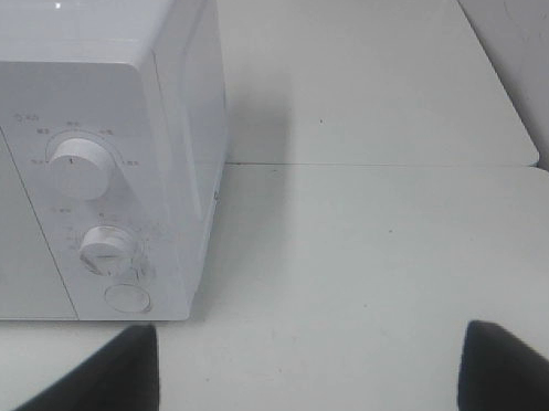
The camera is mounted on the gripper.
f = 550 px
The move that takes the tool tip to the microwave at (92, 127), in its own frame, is 127 millimetres to the left, 4 millimetres up and 238 millimetres forward.
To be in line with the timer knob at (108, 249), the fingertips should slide 134 millimetres to the left.
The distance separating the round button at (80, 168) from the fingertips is 267 millimetres.
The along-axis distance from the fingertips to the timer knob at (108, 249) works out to 255 millimetres.
